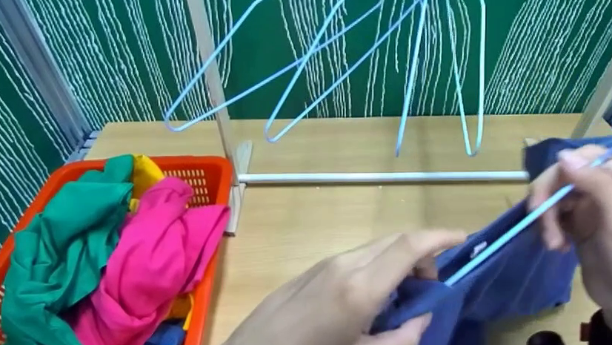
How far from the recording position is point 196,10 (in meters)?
0.488

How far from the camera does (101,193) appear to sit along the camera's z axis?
1.453 ft

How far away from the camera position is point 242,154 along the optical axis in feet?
2.554

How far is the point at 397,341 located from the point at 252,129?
2.055 ft

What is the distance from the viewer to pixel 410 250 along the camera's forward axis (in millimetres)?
232

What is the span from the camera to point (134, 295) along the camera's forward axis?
1.480 feet

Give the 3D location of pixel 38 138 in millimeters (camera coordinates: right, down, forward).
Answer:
(-525, -70, 816)

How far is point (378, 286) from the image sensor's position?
8.79 inches

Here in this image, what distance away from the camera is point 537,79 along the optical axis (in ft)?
2.592

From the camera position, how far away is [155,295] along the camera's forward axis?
45.9cm

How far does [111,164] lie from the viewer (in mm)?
597

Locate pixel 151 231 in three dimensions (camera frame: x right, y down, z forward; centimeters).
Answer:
(-17.1, 6.5, 45.8)

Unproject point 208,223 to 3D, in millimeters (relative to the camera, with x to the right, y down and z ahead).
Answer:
(-124, 64, 521)
